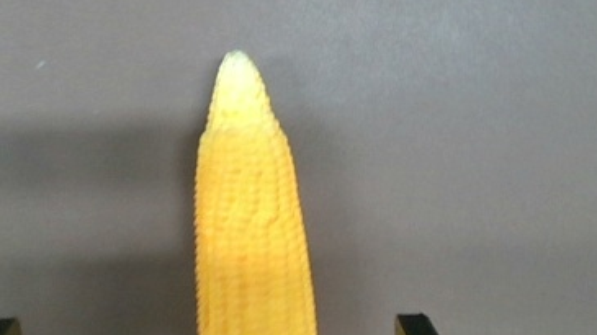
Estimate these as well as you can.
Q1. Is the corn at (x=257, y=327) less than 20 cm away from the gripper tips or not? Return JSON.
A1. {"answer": true}

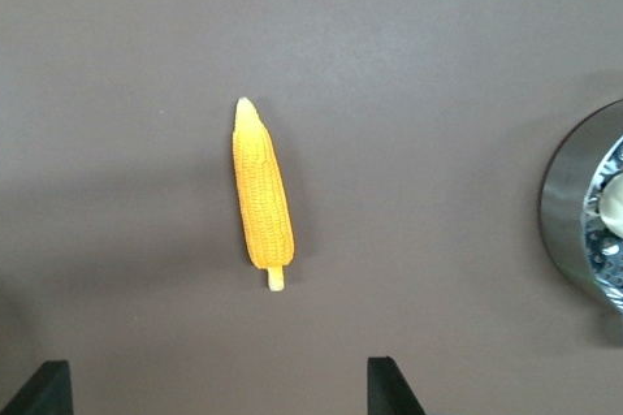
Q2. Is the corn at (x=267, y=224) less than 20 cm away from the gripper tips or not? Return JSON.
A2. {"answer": false}

